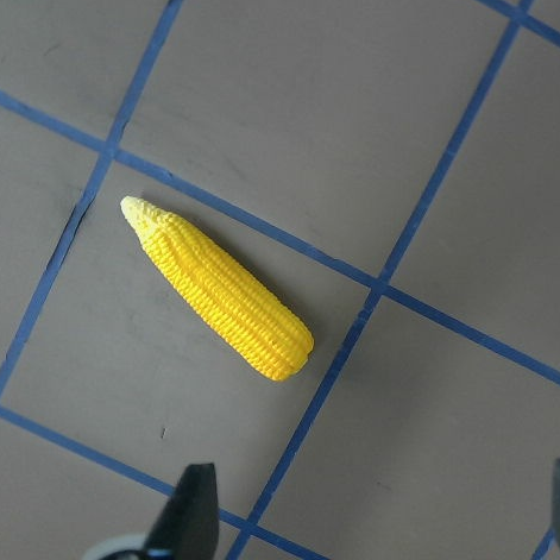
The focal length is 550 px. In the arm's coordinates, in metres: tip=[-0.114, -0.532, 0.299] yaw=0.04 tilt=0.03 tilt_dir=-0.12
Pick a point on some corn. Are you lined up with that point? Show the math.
Corn: pixel (243, 310)
Where the gripper would land: (341, 307)
Offset right in the picture ≈ -0.075 m
Offset up in the picture ≈ 0.007 m
Picture right, in the arm's axes = (cos(yaw), sin(yaw)) = (cos(0.04), sin(0.04)) = (0.999, 0.040)
Picture up, in the arm's axes = (-sin(yaw), cos(yaw)) = (-0.040, 0.999)
Move = offset right × picture right + offset up × picture up = -0.075 × (0.999, 0.040) + 0.007 × (-0.040, 0.999) = (-0.075, 0.004) m
New position = tip + move = (-0.114, -0.532) + (-0.075, 0.004) = (-0.189, -0.528) m
Length of the move = √((-0.075)² + 0.004²) = 0.075 m
Lined up (within 0.02 m)? 0.075 ≥ 0.02, so no
